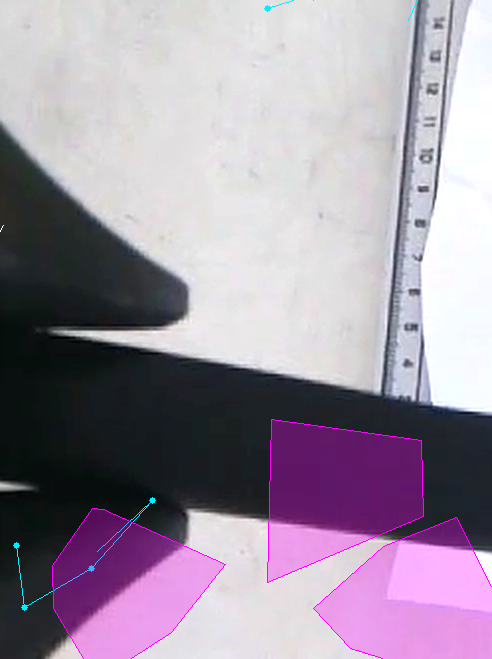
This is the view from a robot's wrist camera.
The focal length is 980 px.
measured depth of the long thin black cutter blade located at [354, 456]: 0.121 m
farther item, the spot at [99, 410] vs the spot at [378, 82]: The spot at [378, 82]
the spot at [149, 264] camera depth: 0.109 m
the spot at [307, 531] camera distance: 0.296 m
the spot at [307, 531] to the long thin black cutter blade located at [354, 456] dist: 0.181 m
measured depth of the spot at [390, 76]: 0.330 m
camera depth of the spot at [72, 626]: 0.093 m
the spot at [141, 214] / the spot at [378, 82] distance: 0.090 m
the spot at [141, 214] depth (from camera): 0.331 m
